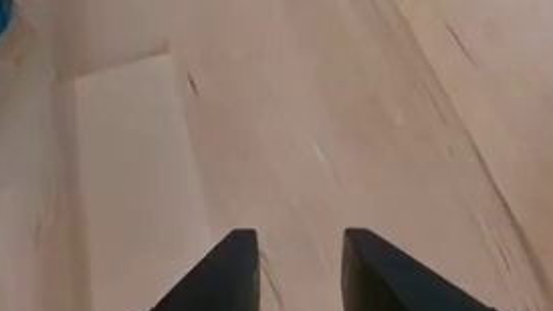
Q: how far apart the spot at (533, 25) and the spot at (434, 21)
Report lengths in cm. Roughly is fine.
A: approx. 4cm
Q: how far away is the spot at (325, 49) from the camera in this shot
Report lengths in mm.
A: approx. 250mm
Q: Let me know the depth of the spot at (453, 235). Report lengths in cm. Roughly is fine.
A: approx. 20cm
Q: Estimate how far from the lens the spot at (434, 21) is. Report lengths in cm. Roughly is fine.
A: approx. 25cm
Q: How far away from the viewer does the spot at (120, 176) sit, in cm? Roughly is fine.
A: approx. 22cm
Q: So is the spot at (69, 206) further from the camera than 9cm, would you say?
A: yes
